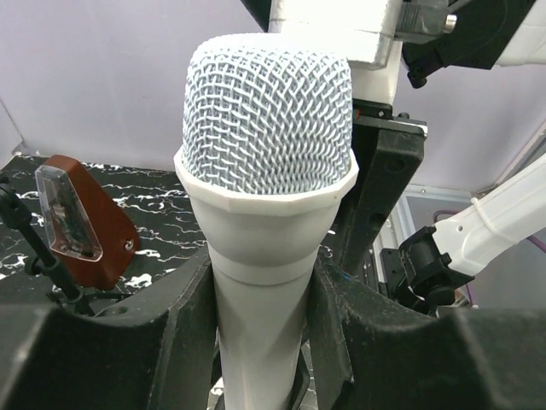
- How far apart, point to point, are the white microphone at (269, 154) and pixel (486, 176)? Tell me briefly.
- roughly 30.8 inches
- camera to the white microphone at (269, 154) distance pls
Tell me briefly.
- 2.8 inches or so.
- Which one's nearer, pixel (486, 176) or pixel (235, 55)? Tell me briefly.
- Pixel (235, 55) is closer to the camera.
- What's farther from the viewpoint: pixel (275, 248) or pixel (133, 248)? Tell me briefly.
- Pixel (133, 248) lies farther out.
